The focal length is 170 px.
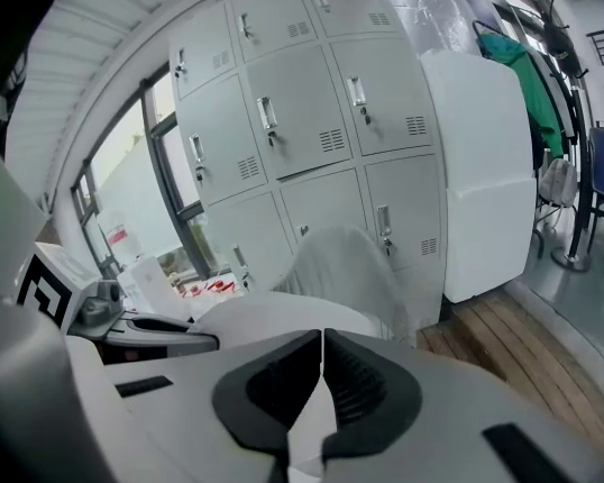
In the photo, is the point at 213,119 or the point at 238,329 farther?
the point at 213,119

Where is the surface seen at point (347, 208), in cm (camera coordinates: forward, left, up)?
(57.0, -15.6, 11.6)

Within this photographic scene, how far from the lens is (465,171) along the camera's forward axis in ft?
1.35

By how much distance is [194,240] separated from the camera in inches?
66.08

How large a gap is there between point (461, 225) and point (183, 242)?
2100 mm

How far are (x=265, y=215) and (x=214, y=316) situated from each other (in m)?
0.48

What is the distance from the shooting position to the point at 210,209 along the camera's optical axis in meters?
0.64

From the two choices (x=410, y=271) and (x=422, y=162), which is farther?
(x=410, y=271)

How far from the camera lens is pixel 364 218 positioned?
574 millimetres

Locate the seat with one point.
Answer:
(263, 318)

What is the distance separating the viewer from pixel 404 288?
650 mm

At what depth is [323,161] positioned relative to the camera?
526 millimetres

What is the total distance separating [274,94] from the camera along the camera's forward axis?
1.533 ft

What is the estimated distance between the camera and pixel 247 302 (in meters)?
0.19

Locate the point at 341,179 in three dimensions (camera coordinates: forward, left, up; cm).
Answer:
(53.9, -13.0, 20.9)

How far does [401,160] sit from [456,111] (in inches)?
10.56

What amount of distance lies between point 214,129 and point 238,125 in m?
0.10

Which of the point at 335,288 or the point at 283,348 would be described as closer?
the point at 283,348
